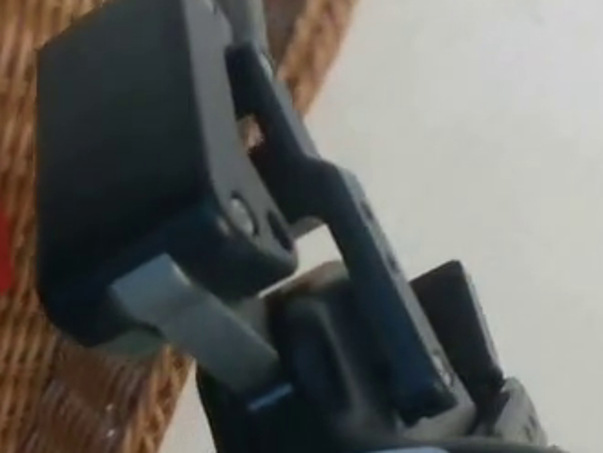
Pixel (x=189, y=421) is at a depth of 0.435 metres.
Measured from the camera, pixel (x=507, y=342) is 0.463 metres away.
Judging by eye, pixel (x=527, y=225) is 0.442 metres from the camera.
Pixel (x=412, y=55) is at a depth of 0.399 metres.
Relative to the camera, pixel (x=21, y=216) sits at a depth of 0.366 metres.
The direct distance between pixel (x=63, y=422) and pixel (x=527, y=225) works out to 0.193 metres.
The direct distance between pixel (x=189, y=421) and pixel (x=15, y=426) works out to 0.071 metres.
Between pixel (x=21, y=216) and pixel (x=507, y=342), the distance is 0.209 metres.
